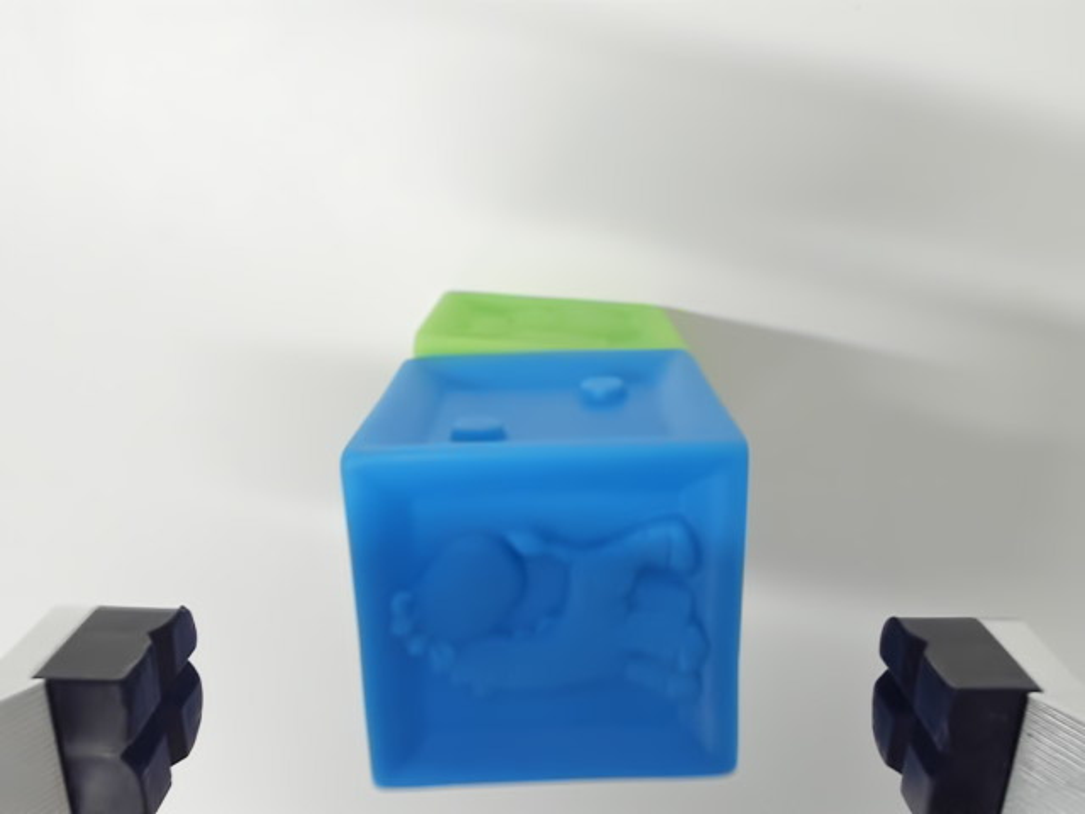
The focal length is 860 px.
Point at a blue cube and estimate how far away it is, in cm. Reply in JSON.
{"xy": [548, 501], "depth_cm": 11.6}
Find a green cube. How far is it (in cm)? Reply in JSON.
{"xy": [468, 323], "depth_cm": 18.3}
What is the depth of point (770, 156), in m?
0.195
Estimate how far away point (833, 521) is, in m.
0.220
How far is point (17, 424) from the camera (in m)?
0.215
